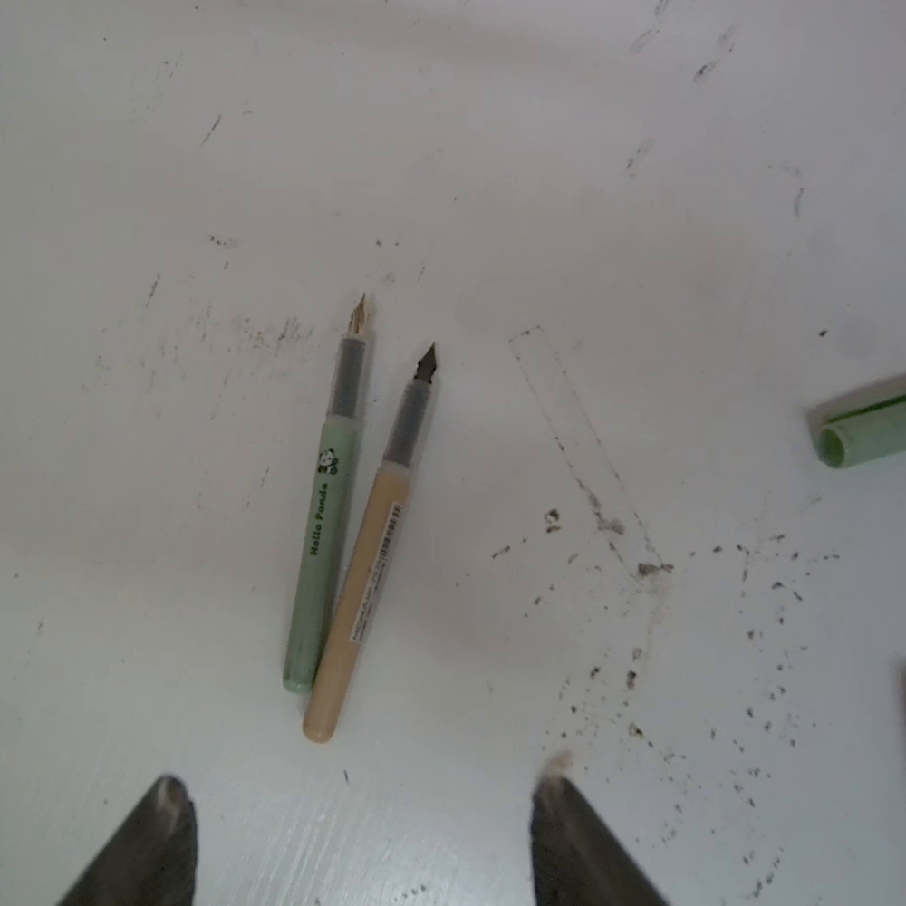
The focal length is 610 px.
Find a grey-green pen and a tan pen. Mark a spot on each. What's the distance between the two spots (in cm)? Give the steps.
Grey-green pen: at (340, 438), depth ≈ 20.0 cm
Tan pen: at (370, 558), depth ≈ 19.0 cm
Difference across the image ≈ 3.7 cm
Depth difference = 20.0 - 19.0 = 1.0 cm
Distance = √(difference across the image² + depth difference²) = √(3.7² + 1.0²) = 3.8 cm
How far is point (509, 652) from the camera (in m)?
0.19
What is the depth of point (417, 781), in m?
0.18
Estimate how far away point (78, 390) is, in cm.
22.6
